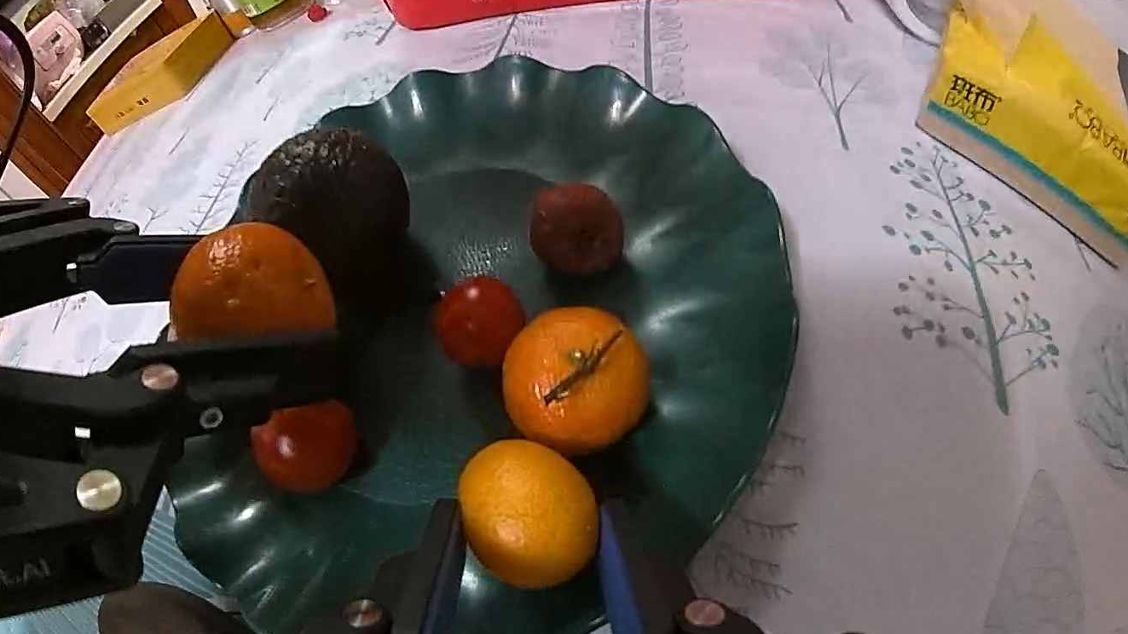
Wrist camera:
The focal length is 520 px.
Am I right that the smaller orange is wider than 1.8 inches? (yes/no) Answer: no
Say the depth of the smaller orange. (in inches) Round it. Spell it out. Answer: four inches
